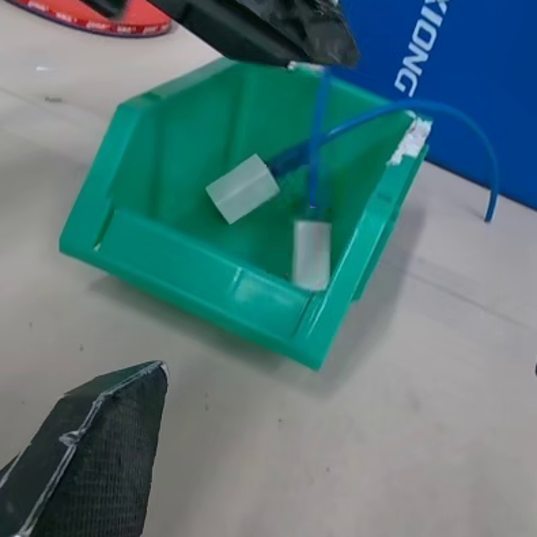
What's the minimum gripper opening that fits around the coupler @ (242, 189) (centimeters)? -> Probably around 2.1 centimeters.
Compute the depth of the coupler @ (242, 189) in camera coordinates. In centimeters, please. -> That's 25.8 centimeters.
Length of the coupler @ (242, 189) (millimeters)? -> I'd guess 31 millimeters.
